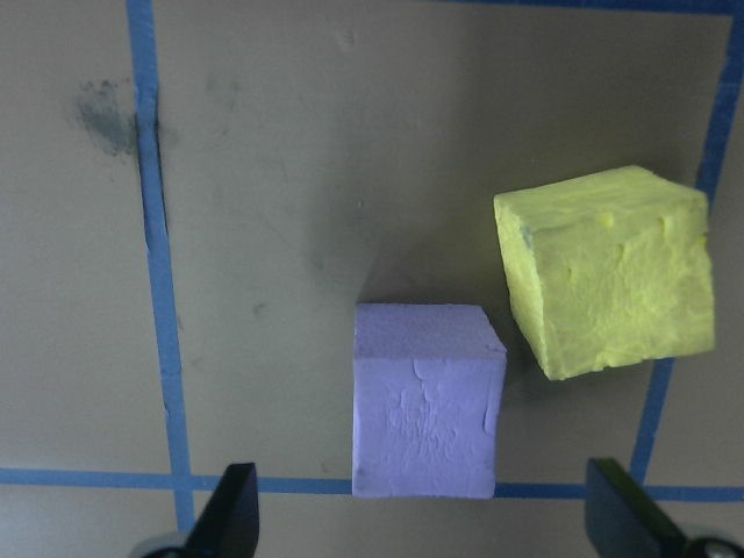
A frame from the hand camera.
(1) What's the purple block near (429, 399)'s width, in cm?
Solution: It's about 5.5 cm across.
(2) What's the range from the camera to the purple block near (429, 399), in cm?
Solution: I'd estimate 20.1 cm.
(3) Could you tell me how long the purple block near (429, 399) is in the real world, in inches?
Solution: My estimate is 3.2 in.
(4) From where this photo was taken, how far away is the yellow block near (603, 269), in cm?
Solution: Around 18.5 cm.
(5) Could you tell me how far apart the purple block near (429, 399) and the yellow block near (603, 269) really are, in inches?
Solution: roughly 3.1 in
